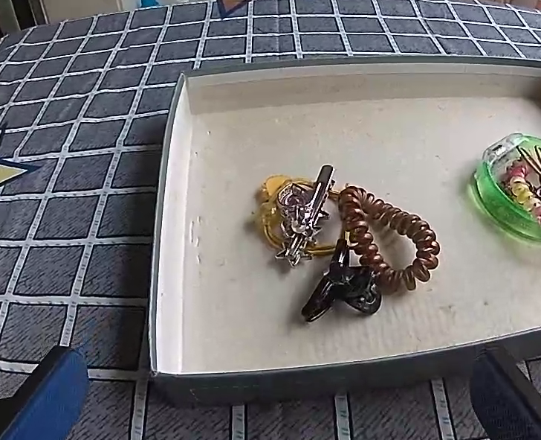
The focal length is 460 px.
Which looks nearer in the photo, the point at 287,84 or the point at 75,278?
the point at 75,278

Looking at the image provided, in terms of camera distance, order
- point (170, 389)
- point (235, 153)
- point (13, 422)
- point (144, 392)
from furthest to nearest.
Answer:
point (235, 153)
point (144, 392)
point (170, 389)
point (13, 422)

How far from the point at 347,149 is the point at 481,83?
130 mm

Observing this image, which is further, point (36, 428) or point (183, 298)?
point (183, 298)

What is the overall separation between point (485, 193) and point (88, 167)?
9.75 inches

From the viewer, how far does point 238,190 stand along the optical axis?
262mm

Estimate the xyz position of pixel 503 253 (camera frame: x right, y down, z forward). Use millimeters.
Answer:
(123, 18, 220)

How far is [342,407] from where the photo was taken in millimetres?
179

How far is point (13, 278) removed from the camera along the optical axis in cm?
22.9

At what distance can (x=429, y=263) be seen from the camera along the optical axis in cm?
20.5

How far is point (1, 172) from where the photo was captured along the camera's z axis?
0.293 meters

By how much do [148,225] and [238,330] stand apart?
0.282 ft

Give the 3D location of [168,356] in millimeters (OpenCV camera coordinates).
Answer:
(-42, 56, 179)

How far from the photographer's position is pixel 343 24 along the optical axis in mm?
409

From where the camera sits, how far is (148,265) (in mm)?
233

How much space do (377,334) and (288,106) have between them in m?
0.177

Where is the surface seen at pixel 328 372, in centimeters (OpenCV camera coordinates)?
(2.1, 5.5, 15.8)

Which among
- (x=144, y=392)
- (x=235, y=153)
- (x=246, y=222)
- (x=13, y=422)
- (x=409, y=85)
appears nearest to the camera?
(x=13, y=422)

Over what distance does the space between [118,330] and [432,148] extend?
0.213 meters

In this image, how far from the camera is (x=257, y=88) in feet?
1.000

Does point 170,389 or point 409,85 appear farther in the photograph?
point 409,85

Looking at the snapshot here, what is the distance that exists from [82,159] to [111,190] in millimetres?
44

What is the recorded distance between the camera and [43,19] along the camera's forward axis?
99.6cm
